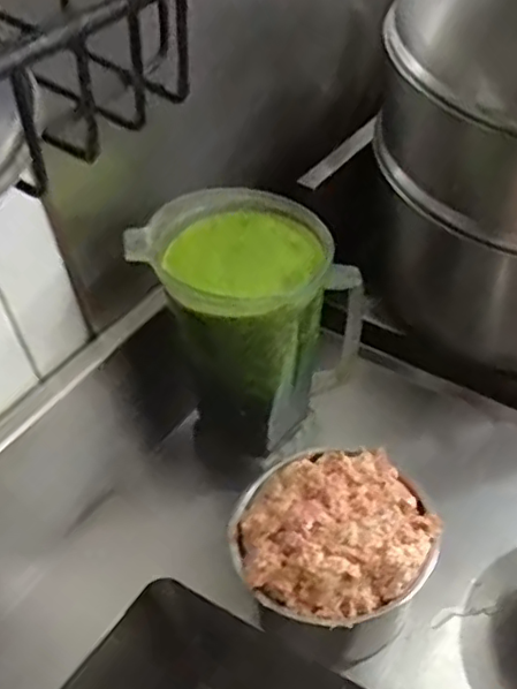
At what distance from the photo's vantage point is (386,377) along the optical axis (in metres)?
0.870

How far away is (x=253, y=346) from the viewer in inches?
26.14

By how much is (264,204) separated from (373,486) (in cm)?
27.1

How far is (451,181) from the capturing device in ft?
2.479

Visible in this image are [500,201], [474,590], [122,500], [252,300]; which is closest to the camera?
[252,300]

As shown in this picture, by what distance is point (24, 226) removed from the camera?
23.25 inches

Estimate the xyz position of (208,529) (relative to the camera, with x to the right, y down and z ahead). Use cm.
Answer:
(-6.2, 22.5, 83.7)

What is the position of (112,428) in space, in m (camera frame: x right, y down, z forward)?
(-0.170, 0.100, 0.838)

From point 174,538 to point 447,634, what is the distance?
14.19 inches

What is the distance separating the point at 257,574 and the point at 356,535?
86 millimetres

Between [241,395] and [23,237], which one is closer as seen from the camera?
[23,237]

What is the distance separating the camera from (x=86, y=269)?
2.127 ft

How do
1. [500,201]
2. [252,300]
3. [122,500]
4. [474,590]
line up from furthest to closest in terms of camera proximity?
[122,500] > [500,201] > [474,590] > [252,300]

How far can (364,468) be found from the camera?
1.956 feet

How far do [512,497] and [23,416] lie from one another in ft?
1.707

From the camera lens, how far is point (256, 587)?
0.537m

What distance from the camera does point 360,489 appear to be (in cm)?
57.3

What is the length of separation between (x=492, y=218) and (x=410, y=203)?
9.4 centimetres

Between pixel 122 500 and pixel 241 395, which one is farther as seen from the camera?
pixel 122 500

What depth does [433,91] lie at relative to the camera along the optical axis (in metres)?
0.676

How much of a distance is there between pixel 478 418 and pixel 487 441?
4.0 cm

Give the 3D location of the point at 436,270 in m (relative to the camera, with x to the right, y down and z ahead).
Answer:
(0.198, -0.081, 0.782)

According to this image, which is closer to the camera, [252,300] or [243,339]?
[252,300]
